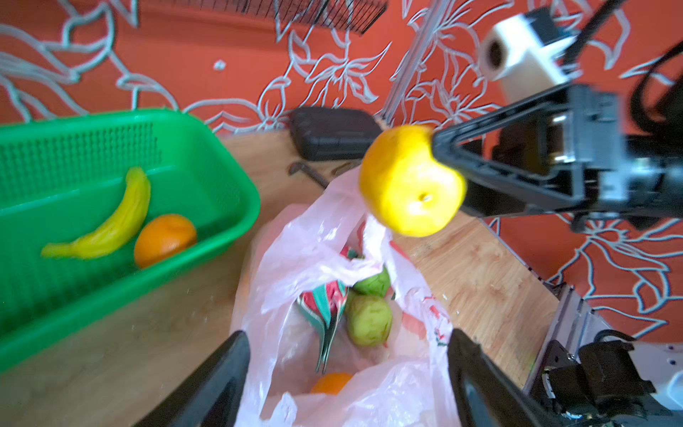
depth separation pixel <422, 182> to pixel <149, 353>: 140 millimeters
distance from camera to pixel <329, 168>: 596 millimeters
pixel <206, 133> z distance from camera: 396 millimeters
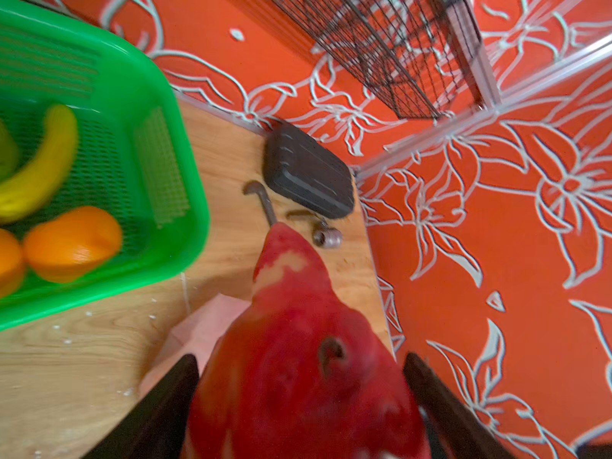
depth separation pixel <9, 20> to pixel <599, 112>: 322 millimeters
distance from camera to pixel <438, 317>: 720 millimeters
pixel <482, 427> z distance from camera: 66 millimeters
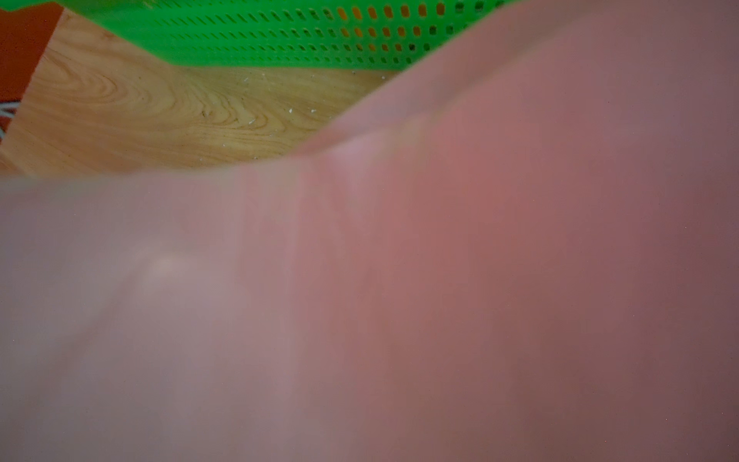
depth separation pixel <504, 301> to pixel <278, 94>: 63 millimeters
distance from camera to pixel <362, 56>: 167 millimeters
pixel <314, 25> z distance from camera: 149 millimeters
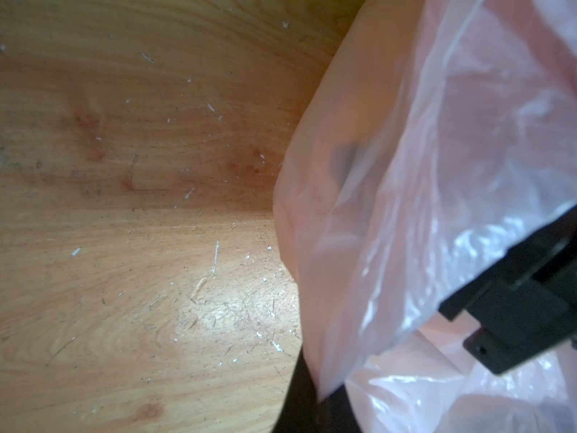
distance from camera to pixel <132, 262>: 162 millimeters
pixel <74, 46> z distance from camera: 140 millimeters
